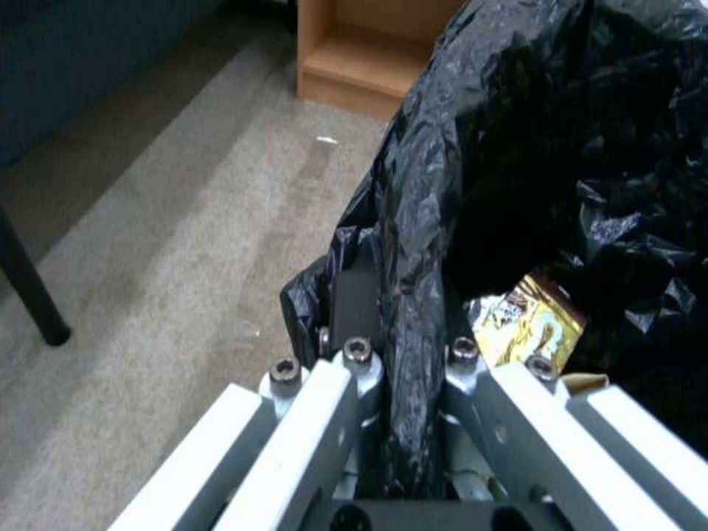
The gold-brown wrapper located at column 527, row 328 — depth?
The depth is 233 mm.

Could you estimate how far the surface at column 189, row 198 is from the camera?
642 mm or so.

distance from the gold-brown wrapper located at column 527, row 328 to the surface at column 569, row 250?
approx 45 mm

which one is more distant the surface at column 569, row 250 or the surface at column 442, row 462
The surface at column 569, row 250 sits farther back.

